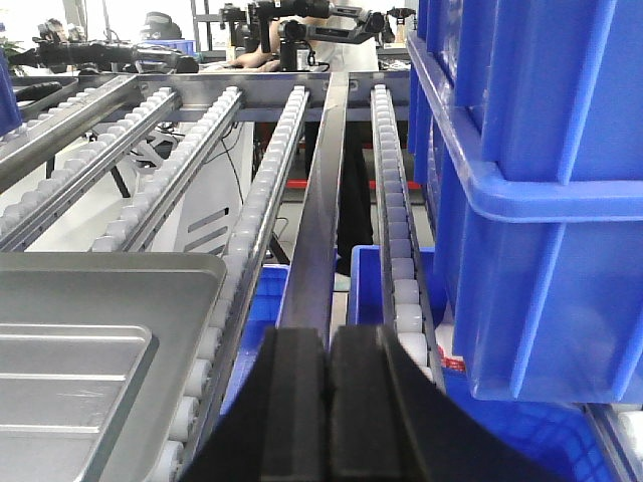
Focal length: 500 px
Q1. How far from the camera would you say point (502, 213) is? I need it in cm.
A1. approximately 24.3 centimeters

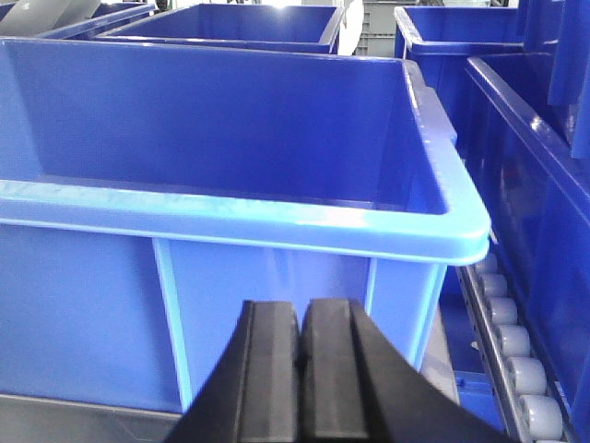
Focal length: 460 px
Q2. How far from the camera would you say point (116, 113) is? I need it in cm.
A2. approximately 54.8 centimeters

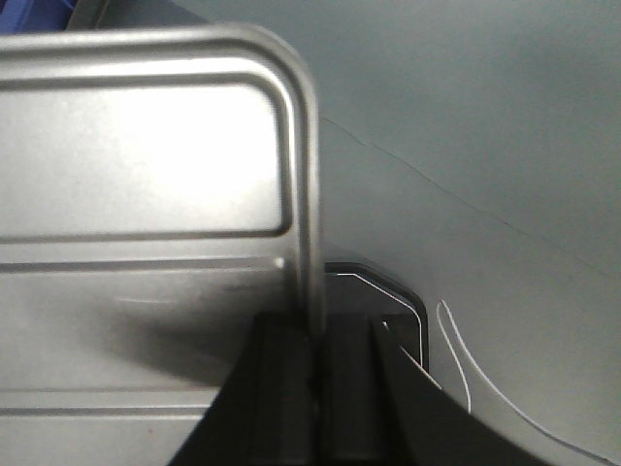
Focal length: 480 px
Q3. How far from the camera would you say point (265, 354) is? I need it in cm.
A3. approximately 9.4 centimeters

